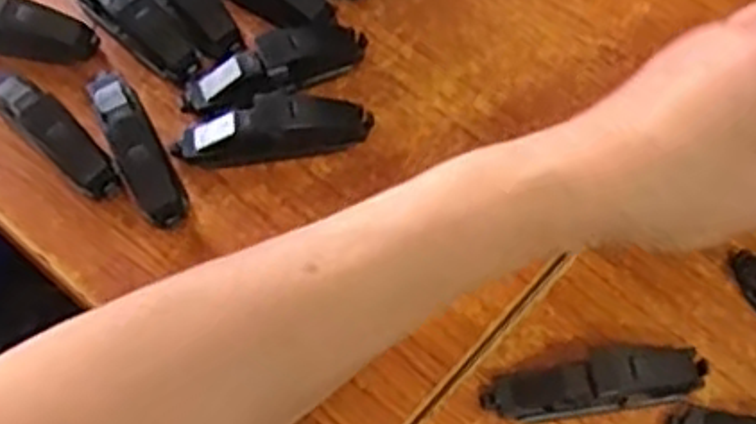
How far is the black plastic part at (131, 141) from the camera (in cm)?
40.6
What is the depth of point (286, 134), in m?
0.399
